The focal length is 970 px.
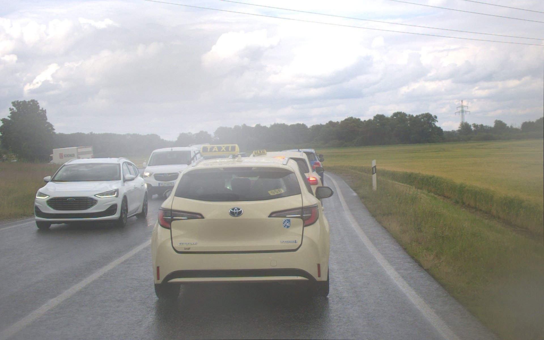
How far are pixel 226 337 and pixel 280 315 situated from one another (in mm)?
898

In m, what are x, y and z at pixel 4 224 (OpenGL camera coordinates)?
(-6.05, -1.31, -22.10)

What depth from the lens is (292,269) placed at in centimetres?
875

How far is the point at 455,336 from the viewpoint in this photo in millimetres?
7955

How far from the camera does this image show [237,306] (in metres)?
9.23

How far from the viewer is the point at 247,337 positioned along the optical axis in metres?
8.09

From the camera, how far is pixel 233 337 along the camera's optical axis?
26.4 ft

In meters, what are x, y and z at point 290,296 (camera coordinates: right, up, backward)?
(0.20, -1.30, -9.79)

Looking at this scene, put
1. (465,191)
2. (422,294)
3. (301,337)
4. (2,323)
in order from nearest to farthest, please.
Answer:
(301,337) < (2,323) < (422,294) < (465,191)

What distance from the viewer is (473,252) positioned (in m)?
13.8

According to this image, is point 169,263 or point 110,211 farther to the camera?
point 110,211

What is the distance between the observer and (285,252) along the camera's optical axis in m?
8.77

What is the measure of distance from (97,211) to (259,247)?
11.6 m

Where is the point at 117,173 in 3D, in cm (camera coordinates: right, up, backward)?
(-362, -16, -2300)

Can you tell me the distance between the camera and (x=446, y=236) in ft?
51.0

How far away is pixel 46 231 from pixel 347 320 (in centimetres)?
1178

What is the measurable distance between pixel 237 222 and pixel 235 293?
5.59 ft

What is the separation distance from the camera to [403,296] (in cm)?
1003

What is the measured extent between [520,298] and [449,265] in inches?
110

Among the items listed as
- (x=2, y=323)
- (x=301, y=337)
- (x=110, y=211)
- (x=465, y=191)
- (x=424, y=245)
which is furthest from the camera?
(x=465, y=191)

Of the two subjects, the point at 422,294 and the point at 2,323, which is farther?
the point at 422,294

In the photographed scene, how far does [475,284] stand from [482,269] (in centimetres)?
135

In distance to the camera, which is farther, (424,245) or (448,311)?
(424,245)
